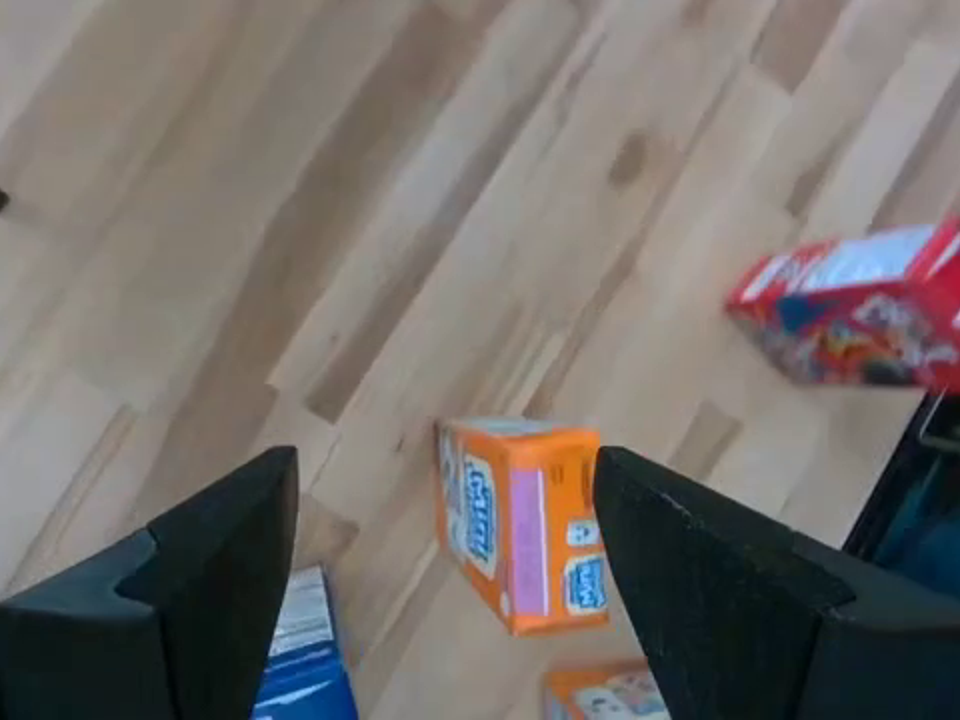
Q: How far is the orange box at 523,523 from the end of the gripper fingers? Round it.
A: 0.14 metres.
